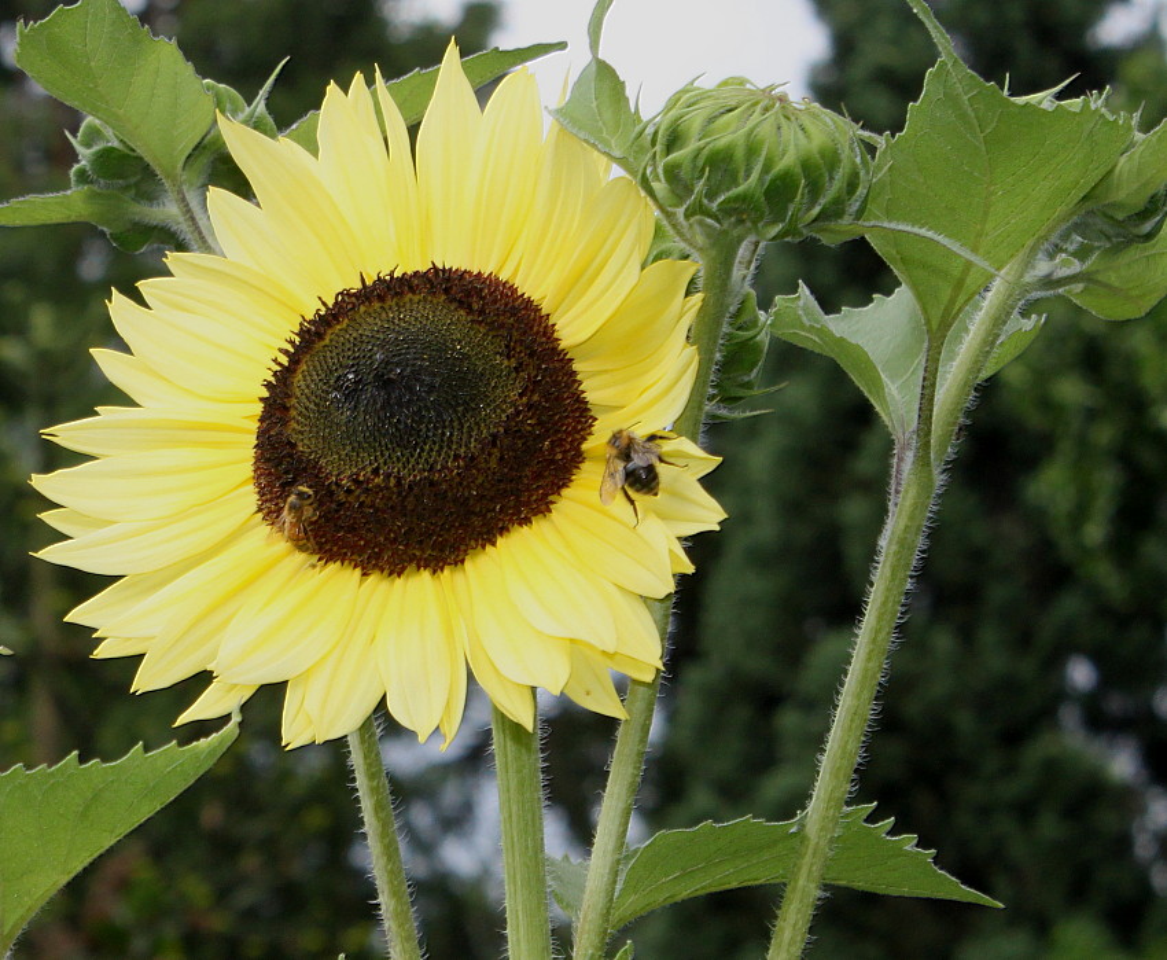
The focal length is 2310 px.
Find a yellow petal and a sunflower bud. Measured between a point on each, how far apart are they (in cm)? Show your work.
Yellow petal: at (448, 162), depth ≈ 51.2 cm
Sunflower bud: at (755, 162), depth ≈ 47.2 cm
Difference across the image ≈ 6.5 cm
Depth difference = 51.2 − 47.2 = 4.0 cm
Straight-line distance = √(difference across the image² + depth difference²) = √(6.5² + 4.0²) = 7.6 cm
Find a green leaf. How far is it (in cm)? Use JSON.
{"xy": [775, 863], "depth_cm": 51.8}
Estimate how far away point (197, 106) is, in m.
0.542
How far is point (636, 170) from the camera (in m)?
0.483
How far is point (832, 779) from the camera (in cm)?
49.7
